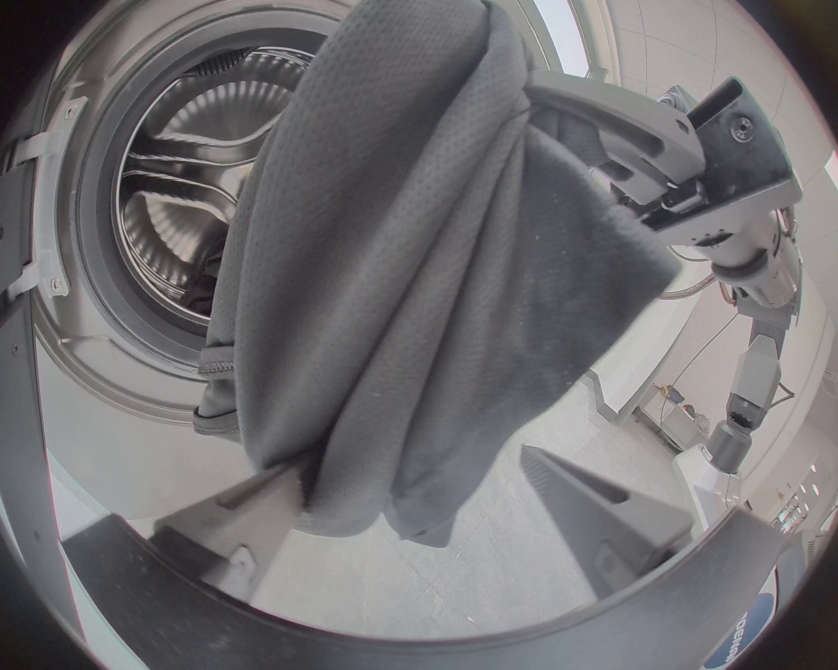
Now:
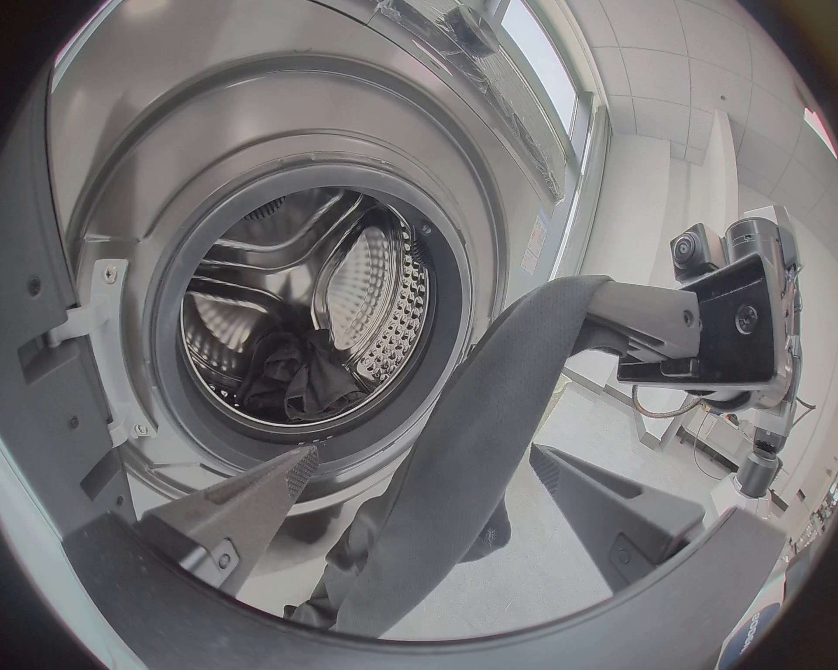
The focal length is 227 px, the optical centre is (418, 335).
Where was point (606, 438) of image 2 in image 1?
[567, 404]
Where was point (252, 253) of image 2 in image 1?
[212, 148]
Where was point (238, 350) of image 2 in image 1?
[189, 261]
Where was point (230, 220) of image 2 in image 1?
moved
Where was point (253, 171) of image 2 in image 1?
moved
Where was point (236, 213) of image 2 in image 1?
moved
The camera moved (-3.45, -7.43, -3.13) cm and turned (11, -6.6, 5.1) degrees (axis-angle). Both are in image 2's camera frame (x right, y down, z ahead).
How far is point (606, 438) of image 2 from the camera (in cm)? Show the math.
Same point in image 1: (567, 404)
Lens distortion: too large to triangulate
Depth ≈ 111.4 cm
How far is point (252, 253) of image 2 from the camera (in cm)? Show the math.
Same point in image 1: (212, 148)
Lens distortion: too large to triangulate
Depth ≈ 32.4 cm
